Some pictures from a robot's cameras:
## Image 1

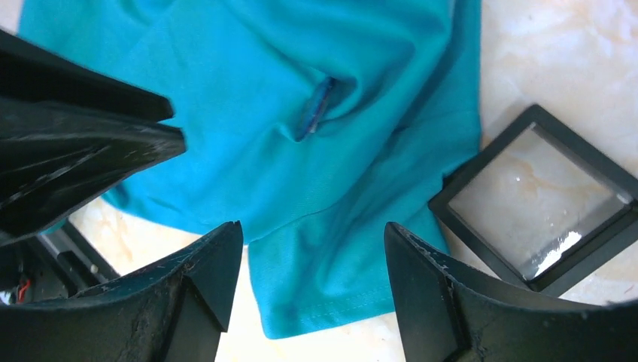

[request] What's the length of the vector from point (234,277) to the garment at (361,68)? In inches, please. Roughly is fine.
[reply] 5
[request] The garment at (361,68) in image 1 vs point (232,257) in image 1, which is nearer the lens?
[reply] point (232,257) in image 1
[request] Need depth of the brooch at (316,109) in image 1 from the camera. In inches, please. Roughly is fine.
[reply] 8
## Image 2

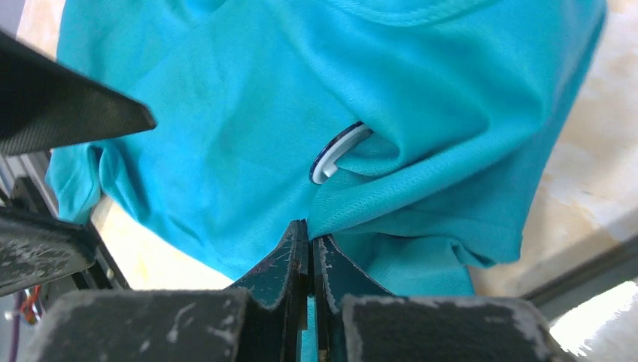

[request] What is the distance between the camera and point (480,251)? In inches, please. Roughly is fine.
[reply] 5
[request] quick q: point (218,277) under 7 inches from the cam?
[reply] No.
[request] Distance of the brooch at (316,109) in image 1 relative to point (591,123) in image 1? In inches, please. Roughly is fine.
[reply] 6
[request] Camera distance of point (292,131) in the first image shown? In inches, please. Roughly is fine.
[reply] 8
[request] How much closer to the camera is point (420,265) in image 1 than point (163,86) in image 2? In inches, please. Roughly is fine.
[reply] 6
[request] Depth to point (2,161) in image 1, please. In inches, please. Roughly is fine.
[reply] 5
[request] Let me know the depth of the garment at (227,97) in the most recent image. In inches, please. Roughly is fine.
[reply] 9
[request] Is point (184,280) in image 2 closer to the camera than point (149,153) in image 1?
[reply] No.
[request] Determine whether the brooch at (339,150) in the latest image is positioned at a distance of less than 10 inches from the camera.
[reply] Yes.
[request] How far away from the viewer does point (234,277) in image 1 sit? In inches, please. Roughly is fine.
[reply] 5
